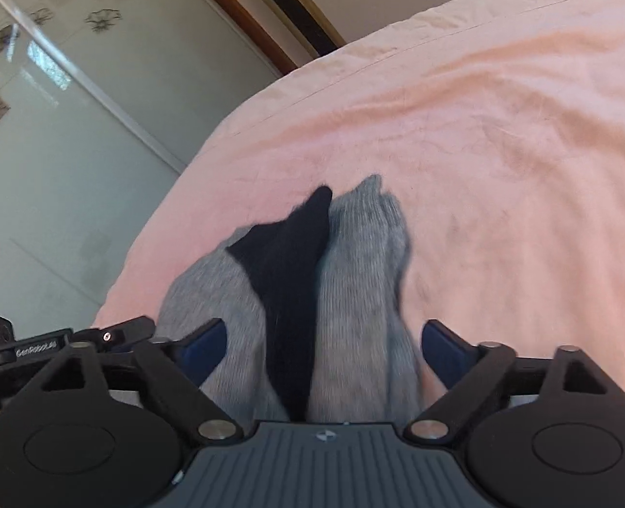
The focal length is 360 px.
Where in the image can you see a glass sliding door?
(39, 133)

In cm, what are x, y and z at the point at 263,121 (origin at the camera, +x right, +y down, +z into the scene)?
(-9.1, -23.7, 61.6)

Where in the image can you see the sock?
(359,284)

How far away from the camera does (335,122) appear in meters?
0.412

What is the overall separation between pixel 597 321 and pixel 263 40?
64.66 inches

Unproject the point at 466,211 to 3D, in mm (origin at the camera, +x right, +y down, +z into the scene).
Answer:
(96, -26, 211)

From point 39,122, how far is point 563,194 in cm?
106.4

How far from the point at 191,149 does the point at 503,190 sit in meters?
1.083

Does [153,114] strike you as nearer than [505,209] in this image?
No

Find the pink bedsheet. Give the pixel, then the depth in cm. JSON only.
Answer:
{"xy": [548, 148], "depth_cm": 19.2}

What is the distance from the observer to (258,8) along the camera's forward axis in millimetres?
1284

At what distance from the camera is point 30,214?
0.675 m

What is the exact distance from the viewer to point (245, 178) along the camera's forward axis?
1.628ft

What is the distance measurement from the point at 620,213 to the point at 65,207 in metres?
1.004

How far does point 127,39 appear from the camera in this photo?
3.077 feet

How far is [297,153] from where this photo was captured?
42.9 cm

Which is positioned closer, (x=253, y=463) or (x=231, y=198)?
(x=253, y=463)

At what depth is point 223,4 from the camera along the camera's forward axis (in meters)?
1.263

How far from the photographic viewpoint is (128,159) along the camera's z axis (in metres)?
0.919

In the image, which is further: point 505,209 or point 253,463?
point 505,209
